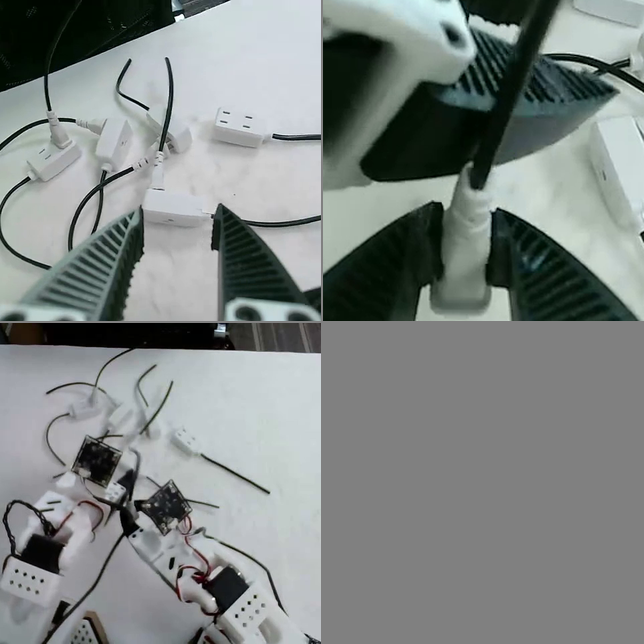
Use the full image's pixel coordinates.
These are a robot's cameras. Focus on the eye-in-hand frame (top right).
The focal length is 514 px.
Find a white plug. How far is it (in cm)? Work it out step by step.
Pixel: (461, 273)
Edges: (441, 238), (489, 239)
Apparent size = √((489 − 441)² + (239 − 238)²) = 48 px
True size ≈ 1.1 cm
Distance from the camera = focal length × true size / apparent size = 514 × 1.1 / 48 = 11.8 cm
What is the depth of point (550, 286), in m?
0.099
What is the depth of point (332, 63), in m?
0.073
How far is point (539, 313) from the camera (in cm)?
9.2
